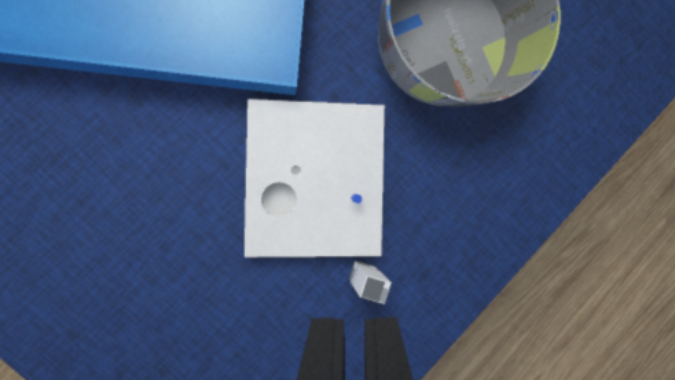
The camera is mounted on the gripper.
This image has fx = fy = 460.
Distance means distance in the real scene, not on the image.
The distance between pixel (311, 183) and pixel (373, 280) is 11 centimetres.
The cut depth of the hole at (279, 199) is 2 centimetres.
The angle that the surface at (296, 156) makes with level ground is 0°.
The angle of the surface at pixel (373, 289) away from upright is 90°.
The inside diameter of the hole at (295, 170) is 1 centimetre.
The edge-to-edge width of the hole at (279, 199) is 3 centimetres.
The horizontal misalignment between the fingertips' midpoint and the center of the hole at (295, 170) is 4 centimetres.
